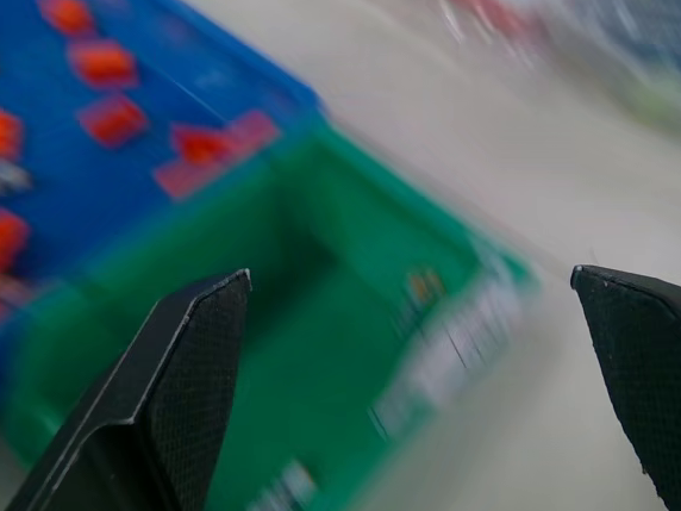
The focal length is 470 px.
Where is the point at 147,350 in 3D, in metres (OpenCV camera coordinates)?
(-0.027, 0.013, 0.065)

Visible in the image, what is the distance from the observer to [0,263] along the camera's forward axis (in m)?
0.240

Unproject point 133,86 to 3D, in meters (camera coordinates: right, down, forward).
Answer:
(-0.146, -0.119, 0.328)

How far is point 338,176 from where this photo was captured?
0.749ft

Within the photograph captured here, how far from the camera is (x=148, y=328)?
70mm

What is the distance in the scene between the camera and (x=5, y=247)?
24.5cm

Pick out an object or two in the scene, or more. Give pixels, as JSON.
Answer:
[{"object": "green bin", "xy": [324, 361]}]

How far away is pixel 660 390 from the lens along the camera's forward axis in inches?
2.85

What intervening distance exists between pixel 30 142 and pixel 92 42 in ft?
0.338

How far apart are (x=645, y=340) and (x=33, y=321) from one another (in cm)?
18.5

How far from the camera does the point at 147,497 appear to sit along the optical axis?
62 millimetres

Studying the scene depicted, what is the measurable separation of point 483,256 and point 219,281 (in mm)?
137

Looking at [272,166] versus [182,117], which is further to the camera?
[182,117]

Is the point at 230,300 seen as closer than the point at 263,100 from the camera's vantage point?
Yes

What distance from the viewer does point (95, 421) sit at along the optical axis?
55 millimetres

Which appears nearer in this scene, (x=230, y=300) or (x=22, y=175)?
(x=230, y=300)

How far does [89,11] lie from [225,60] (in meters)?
0.150

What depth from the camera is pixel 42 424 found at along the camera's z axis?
16.4 cm
